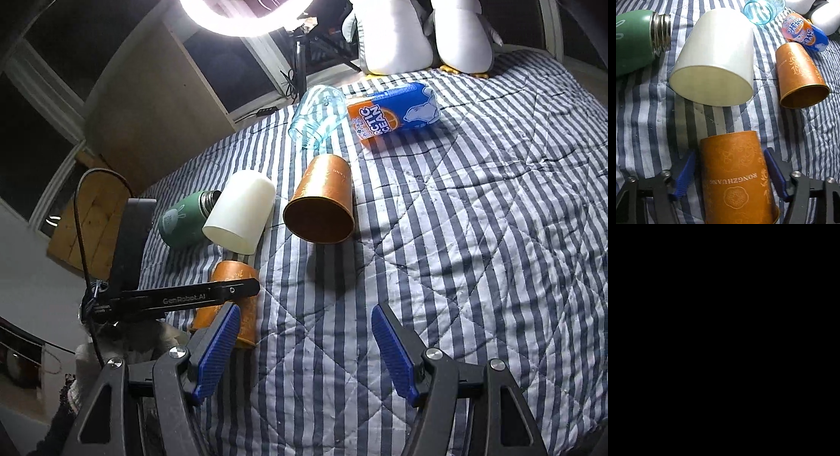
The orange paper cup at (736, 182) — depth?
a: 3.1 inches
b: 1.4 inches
a
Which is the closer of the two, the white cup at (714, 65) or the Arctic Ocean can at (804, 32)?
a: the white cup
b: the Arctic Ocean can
a
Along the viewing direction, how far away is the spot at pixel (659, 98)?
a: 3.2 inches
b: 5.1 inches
b
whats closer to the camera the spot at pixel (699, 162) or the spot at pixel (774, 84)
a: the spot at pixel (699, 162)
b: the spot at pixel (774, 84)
a
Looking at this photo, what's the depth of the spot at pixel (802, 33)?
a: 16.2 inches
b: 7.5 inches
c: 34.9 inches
b
